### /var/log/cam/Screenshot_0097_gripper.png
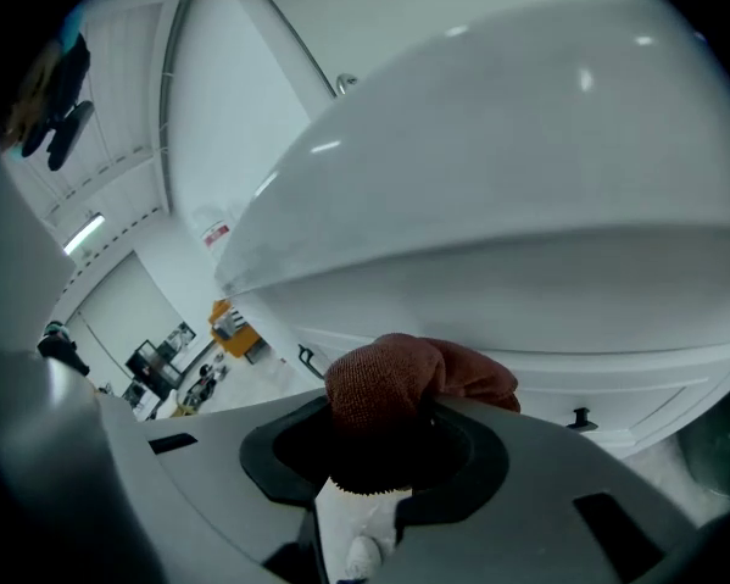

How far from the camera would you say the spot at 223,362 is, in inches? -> 78.2 inches
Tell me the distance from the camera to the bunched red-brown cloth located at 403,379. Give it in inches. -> 3.1 inches
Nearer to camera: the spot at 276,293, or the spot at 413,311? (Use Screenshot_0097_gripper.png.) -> the spot at 413,311
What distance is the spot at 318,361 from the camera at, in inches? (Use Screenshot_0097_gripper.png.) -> 13.8 inches
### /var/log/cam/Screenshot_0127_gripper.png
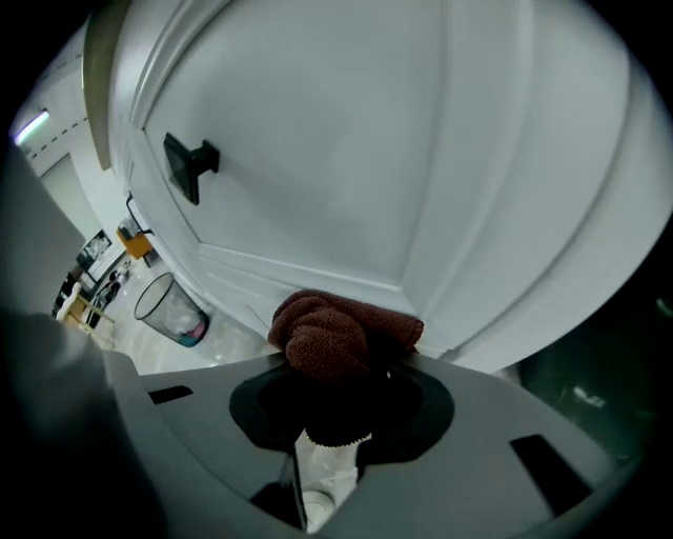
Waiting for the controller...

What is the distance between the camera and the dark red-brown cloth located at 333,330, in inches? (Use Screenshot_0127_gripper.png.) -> 3.2 inches
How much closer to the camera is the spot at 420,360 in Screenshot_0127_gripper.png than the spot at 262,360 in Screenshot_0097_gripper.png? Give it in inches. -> 59.2 inches
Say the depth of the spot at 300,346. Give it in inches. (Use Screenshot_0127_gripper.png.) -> 2.9 inches
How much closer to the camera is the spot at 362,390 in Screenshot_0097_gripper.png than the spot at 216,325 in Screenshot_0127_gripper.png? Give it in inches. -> 19.3 inches
